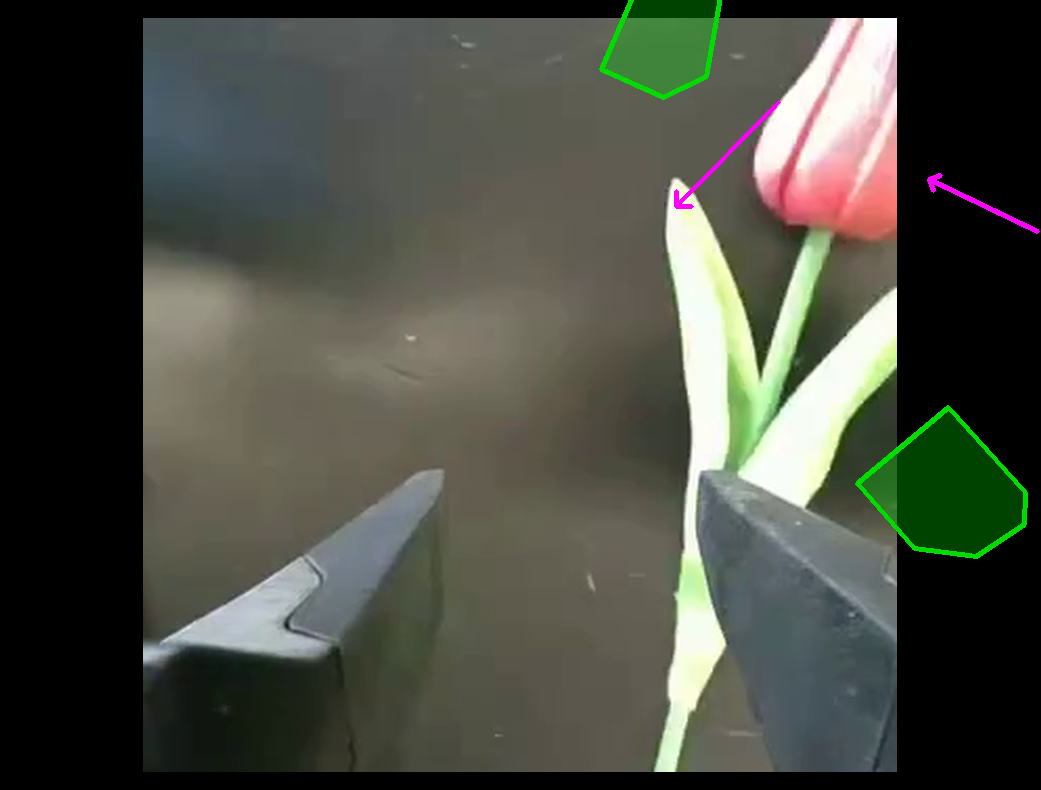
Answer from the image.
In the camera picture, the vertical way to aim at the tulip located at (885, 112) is up.
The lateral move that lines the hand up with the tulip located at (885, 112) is 56 millimeters right.
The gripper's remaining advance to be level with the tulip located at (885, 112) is 38 millimeters.
